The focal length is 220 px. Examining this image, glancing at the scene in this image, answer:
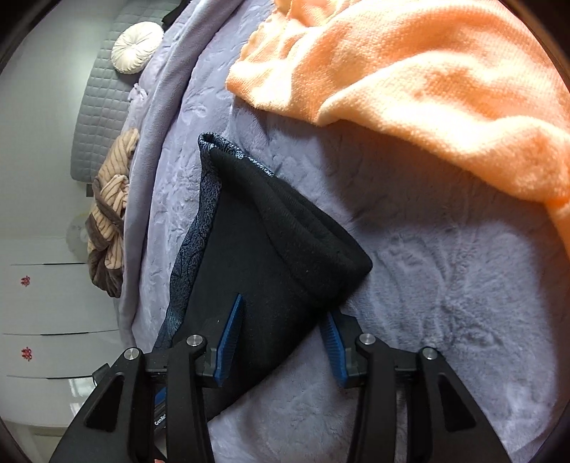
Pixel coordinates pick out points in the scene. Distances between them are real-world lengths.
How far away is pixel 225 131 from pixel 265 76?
0.058 metres

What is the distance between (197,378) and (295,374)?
0.072 meters

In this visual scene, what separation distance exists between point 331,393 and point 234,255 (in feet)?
0.329

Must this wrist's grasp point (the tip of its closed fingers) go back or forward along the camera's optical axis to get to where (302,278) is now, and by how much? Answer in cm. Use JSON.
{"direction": "back", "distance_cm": 3.2}

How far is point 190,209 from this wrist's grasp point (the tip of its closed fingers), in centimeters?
12.0

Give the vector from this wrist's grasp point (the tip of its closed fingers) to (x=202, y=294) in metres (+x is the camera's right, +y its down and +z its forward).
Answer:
(-0.062, 0.004, 0.031)

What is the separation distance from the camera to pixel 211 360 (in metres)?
0.068

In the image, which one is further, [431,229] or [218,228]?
[218,228]

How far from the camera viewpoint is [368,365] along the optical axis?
0.063 metres

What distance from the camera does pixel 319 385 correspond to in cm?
10.2

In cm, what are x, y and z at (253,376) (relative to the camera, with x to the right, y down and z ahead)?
(-1.8, 8.9, 12.5)

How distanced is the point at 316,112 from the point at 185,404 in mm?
122

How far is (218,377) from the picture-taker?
0.203 ft

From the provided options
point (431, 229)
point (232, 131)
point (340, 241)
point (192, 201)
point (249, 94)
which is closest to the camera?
point (431, 229)

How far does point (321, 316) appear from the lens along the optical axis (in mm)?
100

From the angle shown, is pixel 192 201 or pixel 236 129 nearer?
pixel 236 129

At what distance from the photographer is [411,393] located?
0.190ft

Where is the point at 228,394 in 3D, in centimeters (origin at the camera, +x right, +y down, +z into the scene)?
(-4.3, 12.5, 14.5)

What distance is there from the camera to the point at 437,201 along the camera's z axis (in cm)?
6.6

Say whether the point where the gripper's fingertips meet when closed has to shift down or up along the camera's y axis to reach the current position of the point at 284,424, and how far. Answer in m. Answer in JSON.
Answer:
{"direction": "down", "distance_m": 0.095}

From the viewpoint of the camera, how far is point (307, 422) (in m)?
0.105

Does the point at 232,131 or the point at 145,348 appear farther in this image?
the point at 145,348

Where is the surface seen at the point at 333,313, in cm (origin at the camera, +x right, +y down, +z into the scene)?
(2.4, 3.2, 9.3)

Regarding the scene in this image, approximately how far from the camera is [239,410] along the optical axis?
152 millimetres

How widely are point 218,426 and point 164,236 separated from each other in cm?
23.5

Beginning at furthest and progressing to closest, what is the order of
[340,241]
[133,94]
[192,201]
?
[133,94] → [192,201] → [340,241]

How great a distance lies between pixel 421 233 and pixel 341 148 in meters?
0.052
